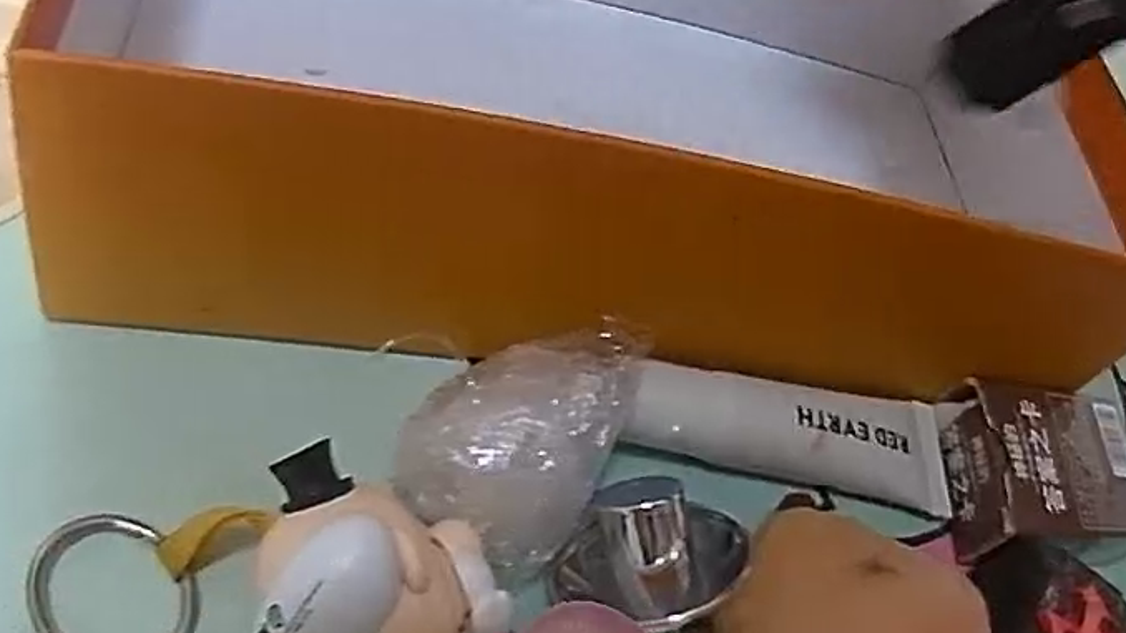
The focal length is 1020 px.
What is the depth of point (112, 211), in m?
0.147
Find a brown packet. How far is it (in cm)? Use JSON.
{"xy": [1047, 469], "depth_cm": 22.6}
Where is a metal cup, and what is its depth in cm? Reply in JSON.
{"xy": [656, 552], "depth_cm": 17.6}
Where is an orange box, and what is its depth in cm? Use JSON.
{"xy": [582, 178], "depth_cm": 15.5}
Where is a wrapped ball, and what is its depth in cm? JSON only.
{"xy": [507, 444], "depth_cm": 16.2}
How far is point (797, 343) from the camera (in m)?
0.209
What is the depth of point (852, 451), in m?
0.215
